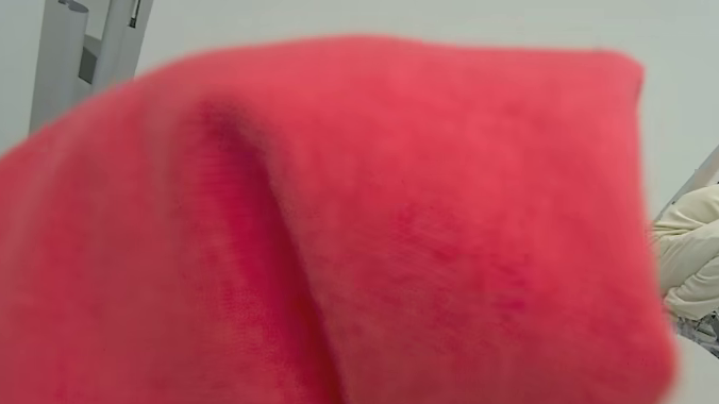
<question>Camera distance of the spot at pixel (49, 73)?</question>
<answer>52.7 cm, roughly.</answer>
<question>What is the distance between the camera and the spot at pixel (61, 82)?</question>
<answer>It's roughly 53.5 cm from the lens.</answer>
<question>camera to the spot at pixel (597, 10) distance pls</question>
<answer>The depth is 67.5 cm.</answer>
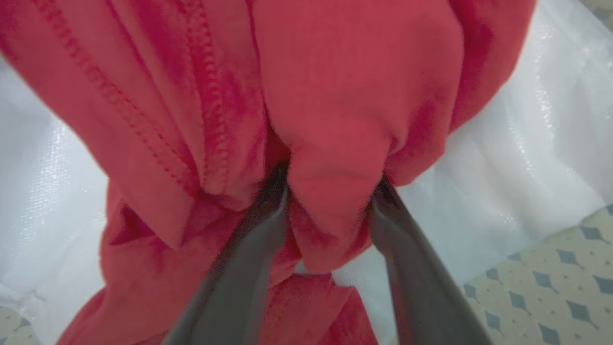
<question>Camera distance of the spot at pixel (29, 243)?</question>
<answer>11.9 cm, roughly.</answer>
<question>What is the distance between the camera and the spot at pixel (551, 112)?</question>
<answer>It's roughly 9.3 cm from the lens.</answer>
<question>camera to the spot at pixel (456, 213) distance pls</question>
<answer>The depth is 11.7 cm.</answer>
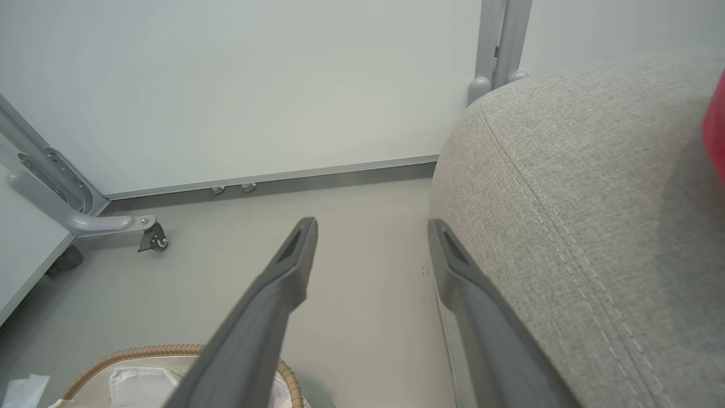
<question>Camera distance of the spot at pixel (315, 73)?</question>
<answer>49.5 cm, roughly.</answer>
<question>What is the distance between the camera and the spot at pixel (621, 106)?</question>
<answer>It's roughly 17.2 cm from the lens.</answer>
<question>camera to the spot at pixel (408, 119) distance pls</question>
<answer>The depth is 55.3 cm.</answer>
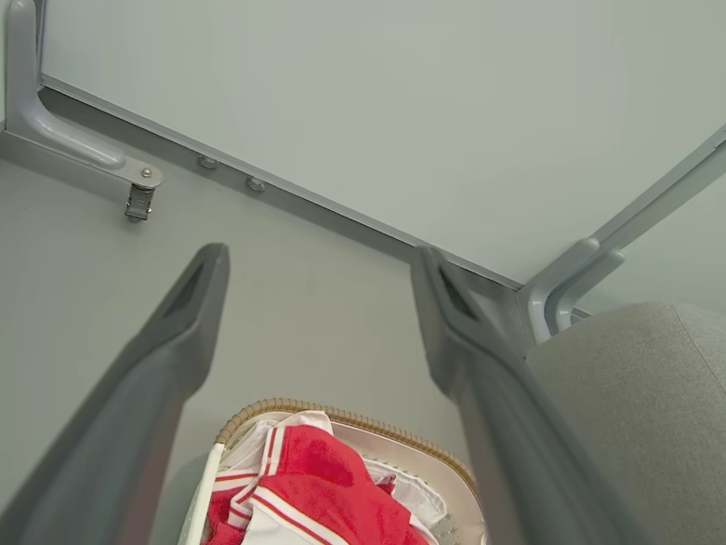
<question>Camera distance of the spot at pixel (427, 227)?</question>
<answer>82.0 cm, roughly.</answer>
<question>What is the distance between the camera and the spot at pixel (292, 245)?</question>
<answer>It's roughly 77.0 cm from the lens.</answer>
<question>camera to the spot at pixel (185, 67) distance pls</question>
<answer>The depth is 59.2 cm.</answer>
